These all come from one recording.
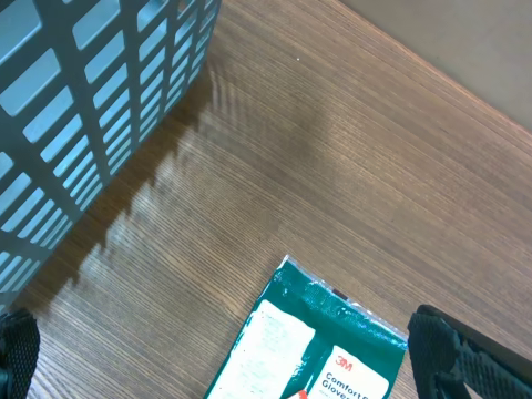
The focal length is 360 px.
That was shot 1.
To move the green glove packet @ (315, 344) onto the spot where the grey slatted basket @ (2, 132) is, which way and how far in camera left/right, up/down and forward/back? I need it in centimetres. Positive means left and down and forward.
[15.6, -14.6, -17.3]
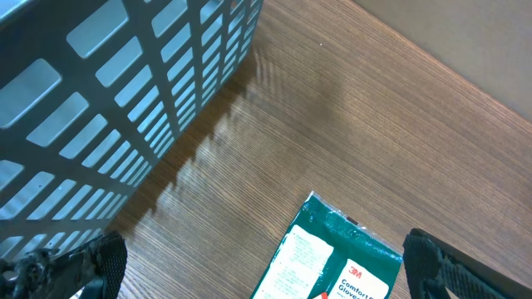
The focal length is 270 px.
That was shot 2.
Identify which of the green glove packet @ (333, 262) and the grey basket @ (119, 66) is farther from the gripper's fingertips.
green glove packet
